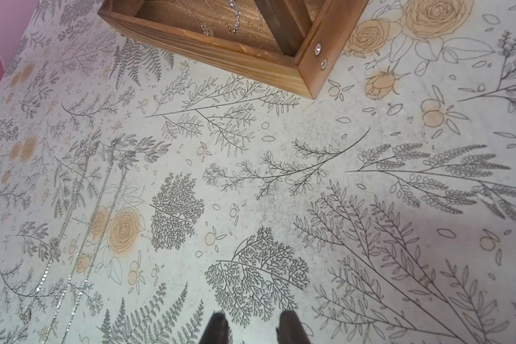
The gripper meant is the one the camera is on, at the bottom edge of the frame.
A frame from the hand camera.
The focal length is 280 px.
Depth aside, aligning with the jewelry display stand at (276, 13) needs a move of 1 cm to the right and 9 cm up.
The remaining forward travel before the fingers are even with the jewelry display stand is 12 cm.
